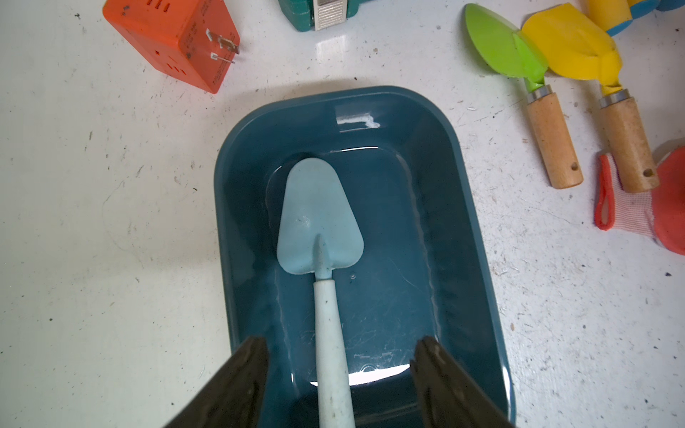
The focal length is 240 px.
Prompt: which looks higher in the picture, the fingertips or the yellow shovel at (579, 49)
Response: The yellow shovel at (579, 49).

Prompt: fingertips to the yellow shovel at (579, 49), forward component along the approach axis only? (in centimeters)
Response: 20.3 cm.

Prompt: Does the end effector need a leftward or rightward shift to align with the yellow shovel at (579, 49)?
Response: Right.

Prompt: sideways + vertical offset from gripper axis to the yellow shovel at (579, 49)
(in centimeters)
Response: Right by 22.4 cm, then up by 11.6 cm.

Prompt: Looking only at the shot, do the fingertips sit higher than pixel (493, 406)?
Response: Yes.

